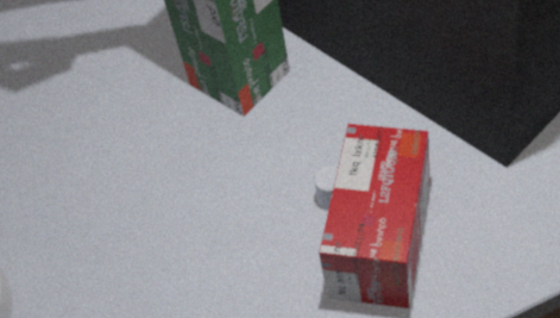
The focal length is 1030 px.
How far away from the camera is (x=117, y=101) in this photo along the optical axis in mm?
1017

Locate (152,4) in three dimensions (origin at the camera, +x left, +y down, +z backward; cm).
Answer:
(13.4, -16.3, -109.2)

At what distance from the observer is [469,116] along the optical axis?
89.8cm

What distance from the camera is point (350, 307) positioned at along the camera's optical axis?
2.787 feet

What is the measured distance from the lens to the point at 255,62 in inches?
37.52

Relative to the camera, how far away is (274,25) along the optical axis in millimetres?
949

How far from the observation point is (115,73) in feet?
3.411

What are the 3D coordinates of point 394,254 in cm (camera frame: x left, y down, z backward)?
(-8.8, 7.3, -78.8)

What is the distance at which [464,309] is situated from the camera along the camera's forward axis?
0.835 m

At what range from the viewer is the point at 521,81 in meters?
0.828

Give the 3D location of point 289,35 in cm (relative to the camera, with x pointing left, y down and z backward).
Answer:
(-1.0, -12.5, -104.0)

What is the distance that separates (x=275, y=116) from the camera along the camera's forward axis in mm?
980
